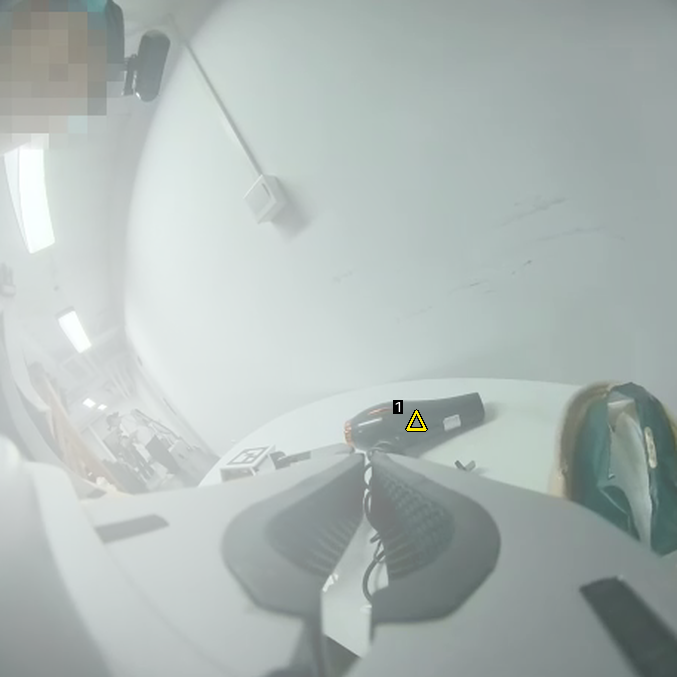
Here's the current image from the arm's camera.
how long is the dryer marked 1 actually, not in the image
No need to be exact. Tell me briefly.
The span of the dryer marked 1 along its longest direction is 0.24 meters.
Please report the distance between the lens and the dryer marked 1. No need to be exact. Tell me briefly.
The distance between the lens and the dryer marked 1 is 0.35 meters.
